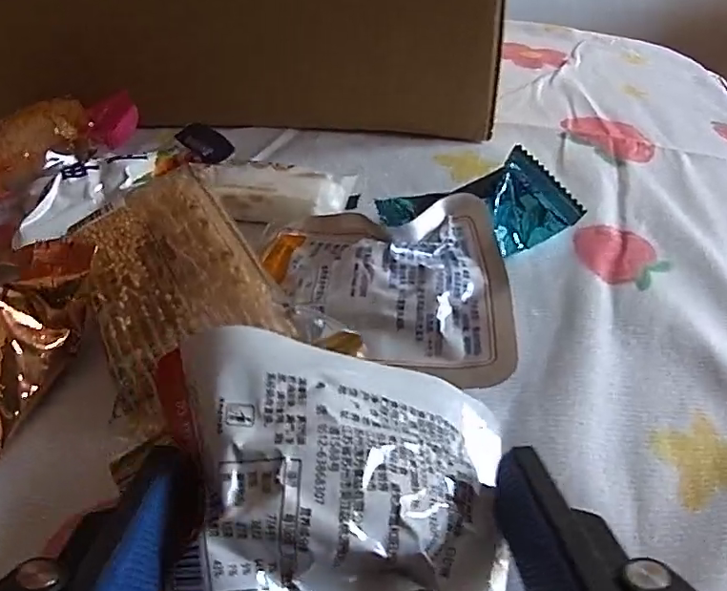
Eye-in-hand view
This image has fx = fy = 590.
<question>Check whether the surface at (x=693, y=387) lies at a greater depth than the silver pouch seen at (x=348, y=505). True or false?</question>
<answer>True</answer>
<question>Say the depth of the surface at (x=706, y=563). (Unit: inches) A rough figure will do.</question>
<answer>4 in</answer>
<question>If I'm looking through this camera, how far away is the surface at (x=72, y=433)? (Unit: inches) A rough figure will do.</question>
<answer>5 in</answer>
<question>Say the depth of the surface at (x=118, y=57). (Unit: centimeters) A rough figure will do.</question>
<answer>22 cm</answer>
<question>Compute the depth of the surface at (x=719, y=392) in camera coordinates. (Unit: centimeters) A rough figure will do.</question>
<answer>13 cm</answer>
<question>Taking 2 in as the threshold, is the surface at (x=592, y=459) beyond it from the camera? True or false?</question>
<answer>True</answer>
